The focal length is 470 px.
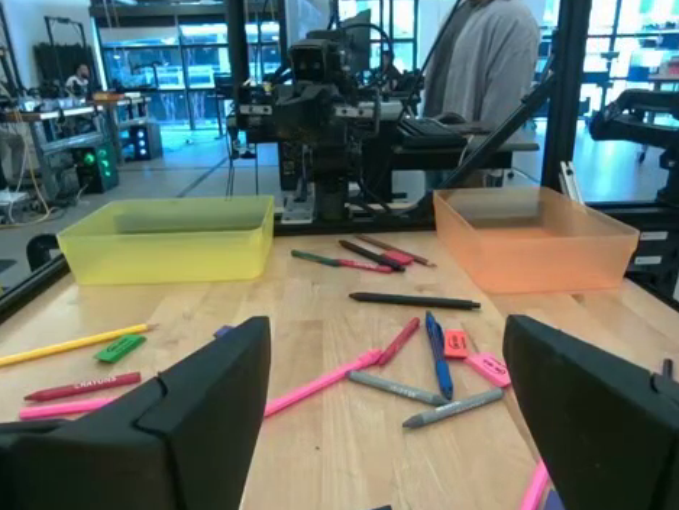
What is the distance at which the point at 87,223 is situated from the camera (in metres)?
0.648

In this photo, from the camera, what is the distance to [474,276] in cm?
56.9

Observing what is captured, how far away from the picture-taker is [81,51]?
460.9cm

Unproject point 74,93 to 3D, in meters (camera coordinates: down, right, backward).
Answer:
(-1.584, -2.598, -4.616)

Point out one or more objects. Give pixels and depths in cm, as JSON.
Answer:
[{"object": "green eraser", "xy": [123, 345], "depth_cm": 45.1}, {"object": "yellow pencil", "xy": [48, 349], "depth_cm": 44.9}]

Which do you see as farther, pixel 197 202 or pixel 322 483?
pixel 197 202

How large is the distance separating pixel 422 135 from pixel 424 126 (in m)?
0.089

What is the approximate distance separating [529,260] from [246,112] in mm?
384

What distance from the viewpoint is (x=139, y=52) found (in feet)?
15.613

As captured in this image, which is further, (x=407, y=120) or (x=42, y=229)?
(x=42, y=229)

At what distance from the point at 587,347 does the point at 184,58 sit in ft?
17.686

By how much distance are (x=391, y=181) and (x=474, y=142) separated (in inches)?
9.00

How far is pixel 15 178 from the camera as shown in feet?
13.154

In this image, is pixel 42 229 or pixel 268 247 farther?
pixel 42 229

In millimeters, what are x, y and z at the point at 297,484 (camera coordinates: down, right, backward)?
(145, -27, -295)

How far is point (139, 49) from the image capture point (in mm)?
4752

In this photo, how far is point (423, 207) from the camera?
30.56 inches

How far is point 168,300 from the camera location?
0.551 metres
